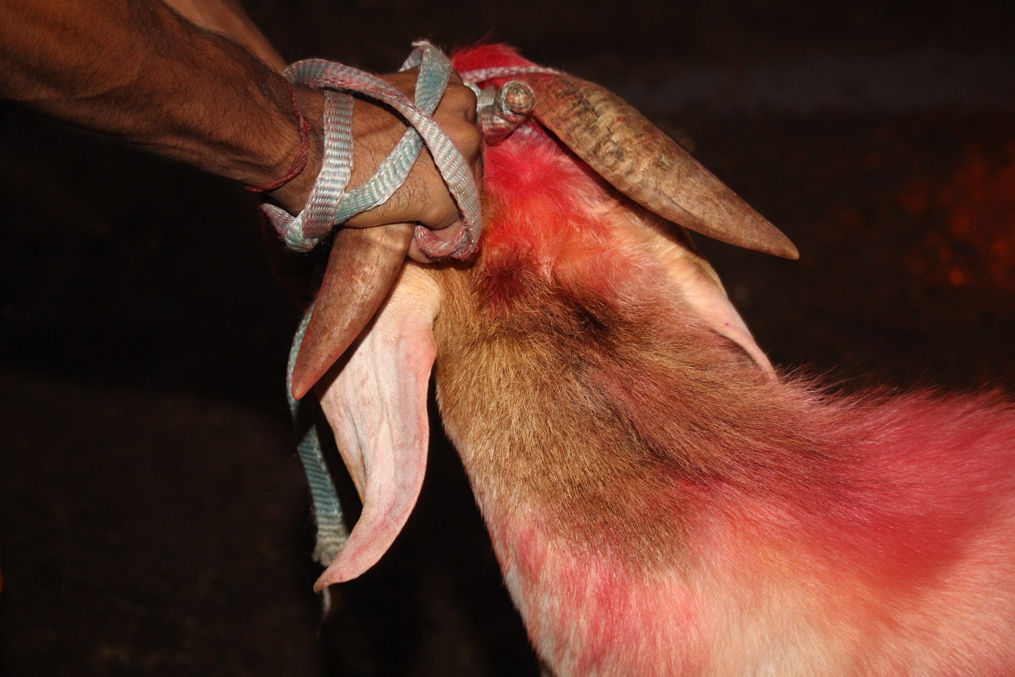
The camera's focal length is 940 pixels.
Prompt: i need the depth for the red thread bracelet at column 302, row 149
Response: 47.0 centimetres or so.

